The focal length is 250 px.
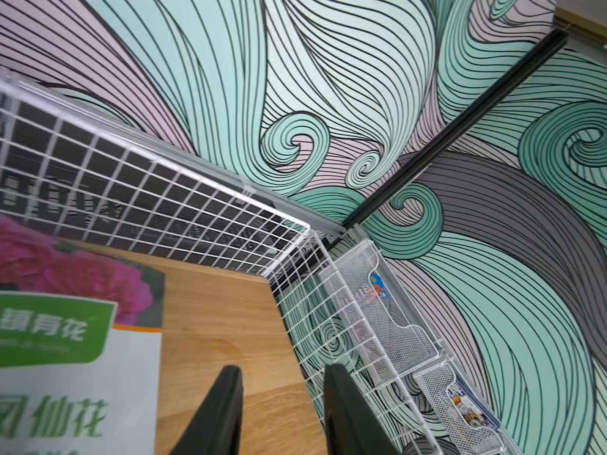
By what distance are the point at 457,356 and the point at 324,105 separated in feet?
1.823

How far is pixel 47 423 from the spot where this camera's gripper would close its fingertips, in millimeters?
89

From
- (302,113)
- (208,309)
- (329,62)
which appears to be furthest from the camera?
(302,113)

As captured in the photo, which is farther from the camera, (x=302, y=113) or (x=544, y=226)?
(x=544, y=226)

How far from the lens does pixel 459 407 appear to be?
1.655ft

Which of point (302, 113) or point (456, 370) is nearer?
point (302, 113)

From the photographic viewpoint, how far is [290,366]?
0.665 ft

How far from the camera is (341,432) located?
0.239ft

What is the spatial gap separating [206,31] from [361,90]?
256mm

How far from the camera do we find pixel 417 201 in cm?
67.0

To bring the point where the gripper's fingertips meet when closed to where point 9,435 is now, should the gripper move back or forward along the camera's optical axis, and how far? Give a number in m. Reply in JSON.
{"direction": "back", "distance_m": 0.017}

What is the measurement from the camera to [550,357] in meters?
0.503

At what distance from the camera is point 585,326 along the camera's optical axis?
489 millimetres

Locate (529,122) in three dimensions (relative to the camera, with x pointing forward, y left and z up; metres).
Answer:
(0.579, -0.470, 0.206)

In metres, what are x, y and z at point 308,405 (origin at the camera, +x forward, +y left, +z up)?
(0.191, -0.003, -0.126)

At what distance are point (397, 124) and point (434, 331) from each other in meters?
0.430

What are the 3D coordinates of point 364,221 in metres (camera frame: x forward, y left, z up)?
(0.731, -0.165, 0.015)

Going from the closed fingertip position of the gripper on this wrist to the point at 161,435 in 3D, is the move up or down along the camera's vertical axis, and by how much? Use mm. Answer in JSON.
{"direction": "down", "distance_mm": 40}

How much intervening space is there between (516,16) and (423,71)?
183mm

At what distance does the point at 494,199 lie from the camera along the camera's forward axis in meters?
0.588

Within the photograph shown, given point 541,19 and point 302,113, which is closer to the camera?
point 302,113

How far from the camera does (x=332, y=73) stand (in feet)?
1.240

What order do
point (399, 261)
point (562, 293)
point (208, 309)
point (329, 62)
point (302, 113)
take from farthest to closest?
point (399, 261), point (562, 293), point (302, 113), point (329, 62), point (208, 309)

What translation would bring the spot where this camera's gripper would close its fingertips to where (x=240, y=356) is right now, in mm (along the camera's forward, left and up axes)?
(80, 37, -32)

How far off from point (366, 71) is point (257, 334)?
390 mm

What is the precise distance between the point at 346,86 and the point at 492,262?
1.508ft

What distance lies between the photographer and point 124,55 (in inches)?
9.56
